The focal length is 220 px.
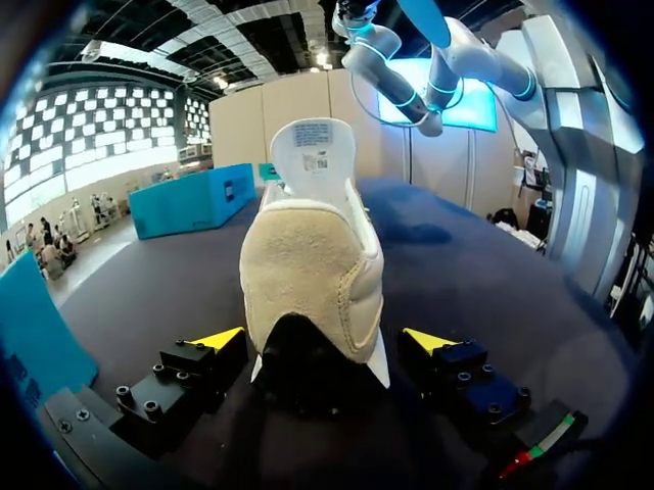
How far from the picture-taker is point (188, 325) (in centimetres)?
18.2

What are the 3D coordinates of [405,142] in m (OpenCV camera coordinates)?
(0.826, -1.111, 1.921)

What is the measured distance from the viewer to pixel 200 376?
0.183 ft

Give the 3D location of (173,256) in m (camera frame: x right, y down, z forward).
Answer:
(-0.289, 0.013, 0.339)

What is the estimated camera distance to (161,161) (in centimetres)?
475.3

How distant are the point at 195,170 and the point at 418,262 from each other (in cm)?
440.0

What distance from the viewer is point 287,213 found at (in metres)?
0.076

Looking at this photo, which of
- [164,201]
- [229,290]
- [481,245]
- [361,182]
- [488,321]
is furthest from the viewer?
[361,182]

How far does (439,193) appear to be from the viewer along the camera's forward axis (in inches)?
85.50

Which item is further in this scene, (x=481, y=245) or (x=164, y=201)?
(x=164, y=201)

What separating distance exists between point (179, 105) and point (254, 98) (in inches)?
218.72

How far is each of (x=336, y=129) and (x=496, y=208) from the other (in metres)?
3.014

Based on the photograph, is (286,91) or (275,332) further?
(286,91)

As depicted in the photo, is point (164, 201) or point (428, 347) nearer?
point (428, 347)

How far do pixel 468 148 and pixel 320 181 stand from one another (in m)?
2.632

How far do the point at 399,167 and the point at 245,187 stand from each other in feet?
6.205

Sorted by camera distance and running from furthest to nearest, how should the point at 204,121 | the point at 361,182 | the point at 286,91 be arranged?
1. the point at 204,121
2. the point at 286,91
3. the point at 361,182

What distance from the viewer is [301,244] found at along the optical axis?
7.7 cm

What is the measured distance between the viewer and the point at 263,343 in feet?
0.283

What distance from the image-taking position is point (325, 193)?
0.633 feet

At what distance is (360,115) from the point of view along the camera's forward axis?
189.8 cm

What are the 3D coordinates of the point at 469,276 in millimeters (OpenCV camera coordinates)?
(182, 33, 227)

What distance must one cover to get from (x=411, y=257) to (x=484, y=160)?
8.799ft
